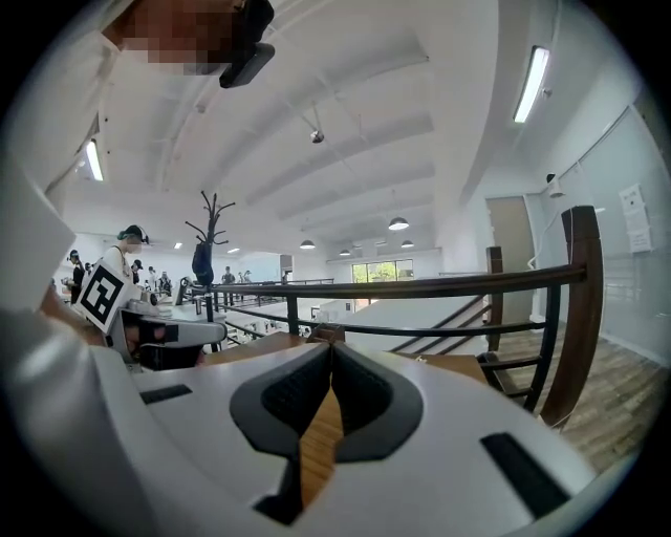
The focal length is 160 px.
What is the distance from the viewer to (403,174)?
3650 millimetres

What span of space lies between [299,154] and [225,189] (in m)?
2.448

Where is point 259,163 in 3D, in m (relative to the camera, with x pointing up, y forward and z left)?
(2.413, 3.141, 1.818)

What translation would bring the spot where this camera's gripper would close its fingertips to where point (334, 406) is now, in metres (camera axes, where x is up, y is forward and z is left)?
(-0.316, 0.226, -0.003)

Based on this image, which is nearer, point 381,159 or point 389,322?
point 389,322

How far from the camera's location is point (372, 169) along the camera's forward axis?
3.562 metres

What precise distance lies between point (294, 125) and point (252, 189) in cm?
249.1

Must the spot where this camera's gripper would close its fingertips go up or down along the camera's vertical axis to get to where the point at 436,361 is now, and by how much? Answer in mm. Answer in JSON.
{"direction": "down", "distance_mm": 308}

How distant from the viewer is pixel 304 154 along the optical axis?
3.083 meters

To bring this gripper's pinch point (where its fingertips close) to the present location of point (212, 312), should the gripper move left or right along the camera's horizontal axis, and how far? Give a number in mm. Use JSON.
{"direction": "left", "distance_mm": 932}

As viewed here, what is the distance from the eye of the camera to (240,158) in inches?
109.30

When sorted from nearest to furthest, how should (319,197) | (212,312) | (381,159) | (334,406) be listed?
(334,406), (212,312), (381,159), (319,197)

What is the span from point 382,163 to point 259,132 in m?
2.737

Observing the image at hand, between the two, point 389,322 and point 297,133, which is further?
point 297,133

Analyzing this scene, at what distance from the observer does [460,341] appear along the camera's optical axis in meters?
1.610

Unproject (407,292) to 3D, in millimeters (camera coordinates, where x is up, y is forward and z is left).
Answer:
(-117, 650, -308)

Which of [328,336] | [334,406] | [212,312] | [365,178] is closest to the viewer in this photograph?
[334,406]

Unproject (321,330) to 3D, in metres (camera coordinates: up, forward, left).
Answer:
(-0.281, 0.645, 0.065)

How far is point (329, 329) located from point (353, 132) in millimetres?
3427

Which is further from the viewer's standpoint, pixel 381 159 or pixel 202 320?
pixel 381 159

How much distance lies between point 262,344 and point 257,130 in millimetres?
3366

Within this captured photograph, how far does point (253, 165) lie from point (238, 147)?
0.700m

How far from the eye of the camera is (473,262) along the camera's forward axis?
251.8cm

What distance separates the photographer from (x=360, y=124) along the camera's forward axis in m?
2.312

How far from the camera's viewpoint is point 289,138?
2.600 metres

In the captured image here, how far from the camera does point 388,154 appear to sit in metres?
3.039

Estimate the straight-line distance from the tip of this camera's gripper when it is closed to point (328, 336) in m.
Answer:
0.583
